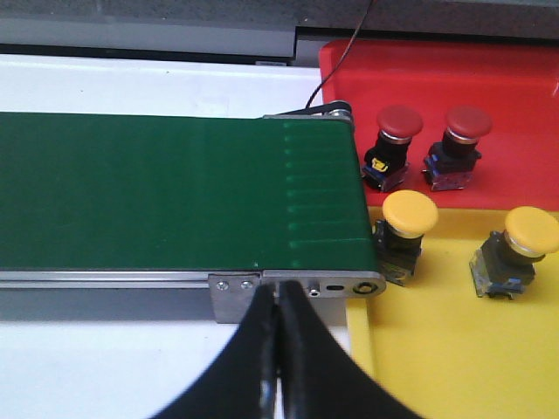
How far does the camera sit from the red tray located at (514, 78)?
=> 52.9cm
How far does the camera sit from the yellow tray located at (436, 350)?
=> 31.2cm
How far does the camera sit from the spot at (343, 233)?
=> 29.2cm
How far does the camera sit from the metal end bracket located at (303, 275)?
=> 27.1cm
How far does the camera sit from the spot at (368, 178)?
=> 39.8cm
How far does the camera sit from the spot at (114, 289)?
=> 28.3cm
